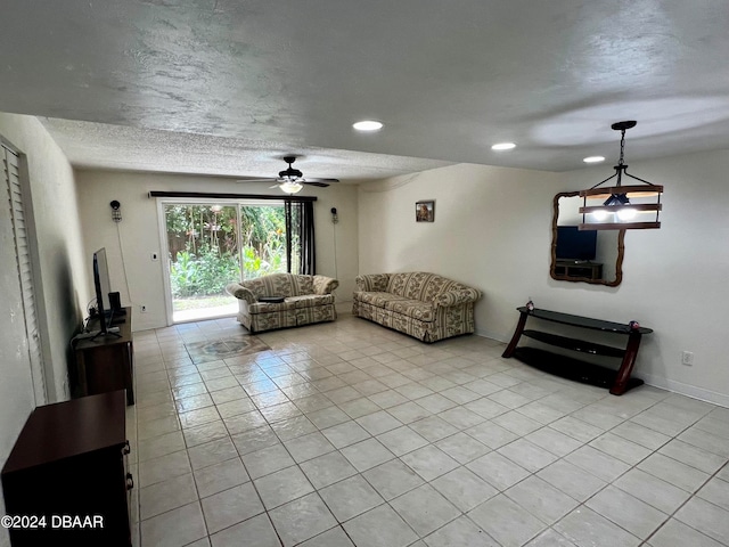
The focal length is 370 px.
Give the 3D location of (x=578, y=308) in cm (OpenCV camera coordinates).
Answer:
(230, 37, 398)

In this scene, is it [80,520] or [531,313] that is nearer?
[80,520]

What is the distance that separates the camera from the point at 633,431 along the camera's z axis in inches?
108

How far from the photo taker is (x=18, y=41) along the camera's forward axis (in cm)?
107

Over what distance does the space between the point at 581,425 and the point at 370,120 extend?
270cm

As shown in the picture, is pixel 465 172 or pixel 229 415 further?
pixel 465 172

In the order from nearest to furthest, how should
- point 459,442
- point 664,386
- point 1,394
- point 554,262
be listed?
point 1,394, point 459,442, point 664,386, point 554,262

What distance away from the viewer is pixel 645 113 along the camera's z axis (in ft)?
6.34

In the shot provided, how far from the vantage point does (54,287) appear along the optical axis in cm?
273

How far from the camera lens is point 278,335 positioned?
5.31 m

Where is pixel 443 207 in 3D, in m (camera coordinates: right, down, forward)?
(1.17, -0.97, 5.48)

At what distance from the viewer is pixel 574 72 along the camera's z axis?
1.40m

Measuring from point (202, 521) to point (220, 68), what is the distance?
2.16 metres

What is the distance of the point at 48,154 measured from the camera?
10.0ft

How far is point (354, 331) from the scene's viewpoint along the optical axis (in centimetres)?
548

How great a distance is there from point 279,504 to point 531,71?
242 cm

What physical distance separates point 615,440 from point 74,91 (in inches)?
146

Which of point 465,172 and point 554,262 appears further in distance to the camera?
point 465,172

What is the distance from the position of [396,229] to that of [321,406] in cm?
395

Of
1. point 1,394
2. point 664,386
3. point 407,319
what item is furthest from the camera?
point 407,319

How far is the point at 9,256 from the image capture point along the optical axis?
1.90 meters

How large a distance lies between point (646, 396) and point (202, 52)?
13.5 feet

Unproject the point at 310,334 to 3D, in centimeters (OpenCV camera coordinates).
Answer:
(-78, 88, 534)
